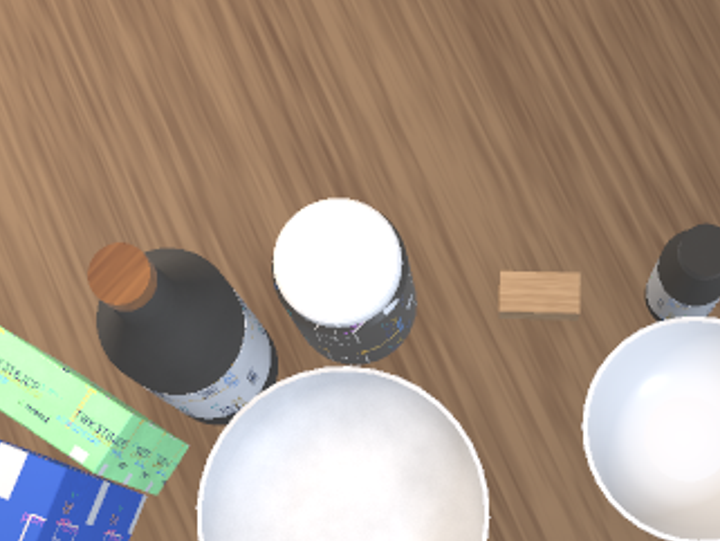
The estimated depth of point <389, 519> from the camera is 103 centimeters.
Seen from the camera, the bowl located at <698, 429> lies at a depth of 103 centimeters.
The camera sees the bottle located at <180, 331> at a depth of 84 centimeters.
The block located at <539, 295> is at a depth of 103 centimeters.
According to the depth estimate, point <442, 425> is 101 centimeters from the camera.
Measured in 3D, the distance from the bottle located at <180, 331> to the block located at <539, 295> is 28 centimeters.
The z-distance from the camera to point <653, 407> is 103 centimeters.
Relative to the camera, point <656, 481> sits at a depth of 102 centimeters.
